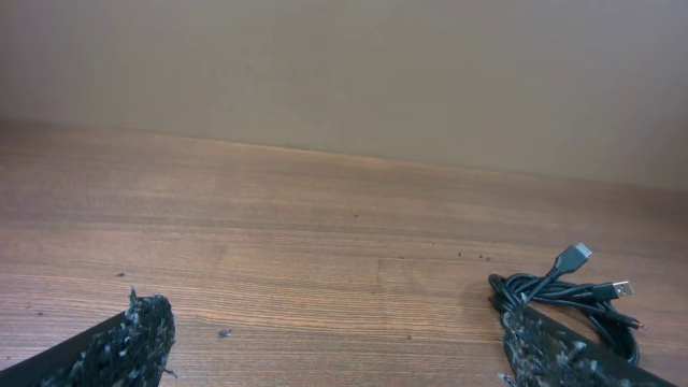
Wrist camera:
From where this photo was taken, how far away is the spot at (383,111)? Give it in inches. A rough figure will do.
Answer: around 23 in
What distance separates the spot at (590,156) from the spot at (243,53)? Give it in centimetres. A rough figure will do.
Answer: around 65 cm
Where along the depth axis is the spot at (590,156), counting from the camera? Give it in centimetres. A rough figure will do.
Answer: around 65 cm
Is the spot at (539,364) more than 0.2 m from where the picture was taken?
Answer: no
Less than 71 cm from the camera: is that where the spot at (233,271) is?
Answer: yes
